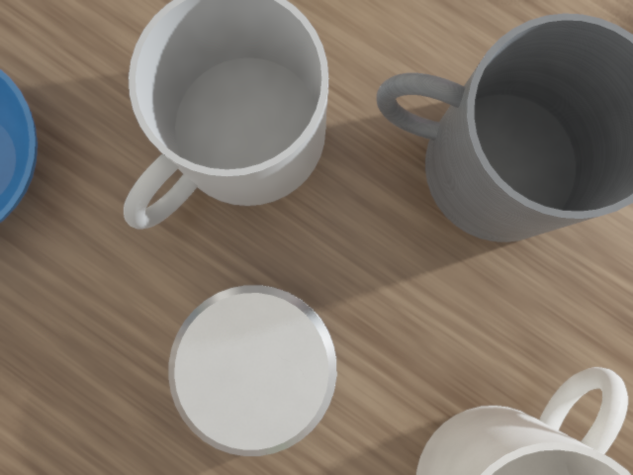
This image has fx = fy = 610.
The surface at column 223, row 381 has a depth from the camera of 11.9 in.
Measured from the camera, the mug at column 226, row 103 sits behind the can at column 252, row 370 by 1.8 in.
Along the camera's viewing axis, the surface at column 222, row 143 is 13.7 in out.
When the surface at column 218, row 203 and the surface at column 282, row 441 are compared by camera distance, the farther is the surface at column 218, row 203.
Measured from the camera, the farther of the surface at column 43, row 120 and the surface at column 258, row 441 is the surface at column 43, row 120.
